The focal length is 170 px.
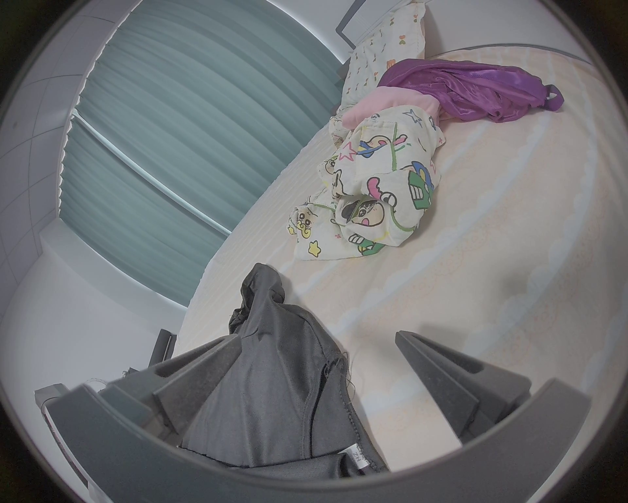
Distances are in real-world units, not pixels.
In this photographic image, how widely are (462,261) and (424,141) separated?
0.14 m

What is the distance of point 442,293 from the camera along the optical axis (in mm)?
106

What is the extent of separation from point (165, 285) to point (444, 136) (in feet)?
8.97

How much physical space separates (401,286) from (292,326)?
0.399 feet

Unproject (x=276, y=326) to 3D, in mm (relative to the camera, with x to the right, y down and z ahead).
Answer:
(-42, 85, 180)

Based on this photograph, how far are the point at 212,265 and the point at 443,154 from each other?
1.31 metres

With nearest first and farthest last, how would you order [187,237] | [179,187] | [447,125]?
[447,125], [179,187], [187,237]

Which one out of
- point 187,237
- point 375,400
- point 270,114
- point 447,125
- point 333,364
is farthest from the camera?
point 187,237

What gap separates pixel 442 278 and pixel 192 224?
1.88m

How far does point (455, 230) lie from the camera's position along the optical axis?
0.12 metres

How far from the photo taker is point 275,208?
585 millimetres

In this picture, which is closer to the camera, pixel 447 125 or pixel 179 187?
pixel 447 125

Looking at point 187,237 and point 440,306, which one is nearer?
point 440,306

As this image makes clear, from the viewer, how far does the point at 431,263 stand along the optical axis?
0.12m

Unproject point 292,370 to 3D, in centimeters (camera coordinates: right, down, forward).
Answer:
(-2.1, 12.0, 15.0)

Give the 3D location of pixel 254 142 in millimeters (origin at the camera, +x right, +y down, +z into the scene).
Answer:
(-470, -873, 1182)

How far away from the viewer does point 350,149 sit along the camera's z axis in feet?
0.55

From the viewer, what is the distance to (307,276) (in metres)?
0.23

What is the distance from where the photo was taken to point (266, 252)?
1.349 feet

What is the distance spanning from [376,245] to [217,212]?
1641mm

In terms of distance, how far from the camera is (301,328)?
7.06 inches

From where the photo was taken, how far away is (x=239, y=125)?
1.07 metres

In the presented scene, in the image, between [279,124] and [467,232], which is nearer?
[467,232]
